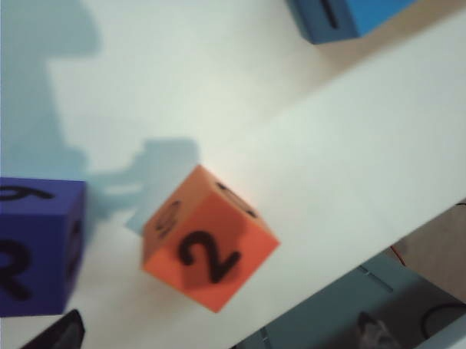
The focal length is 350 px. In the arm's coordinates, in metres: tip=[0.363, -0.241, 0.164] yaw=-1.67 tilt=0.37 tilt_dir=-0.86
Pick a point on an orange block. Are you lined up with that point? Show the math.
Orange block: pixel (209, 240)
Spot straight below the gripper: (191, 225)
Gap right in the image ≈ 0.009 m
Gap up in the image ≈ -0.009 m
Image right, in the arm's axes = (cos(yaw), sin(yaw)) = (cos(-1.67), sin(-1.67)) = (-0.099, -0.995)
Image up, in the arm's axes = (-sin(yaw), cos(yaw)) = (0.995, -0.099)
Move = gap right × image right + gap up × image up = 0.009 × (-0.099, -0.995) + (-0.009) × (0.995, -0.099) = (-0.010, -0.008) m
New position = tip + move = (0.363, -0.241) + (-0.010, -0.008) = (0.353, -0.249) m
Length of the move = √((-0.010)² + (-0.008)²) = 0.013 m
Lined up (within 0.02 m)? 0.013 < 0.02, so yes
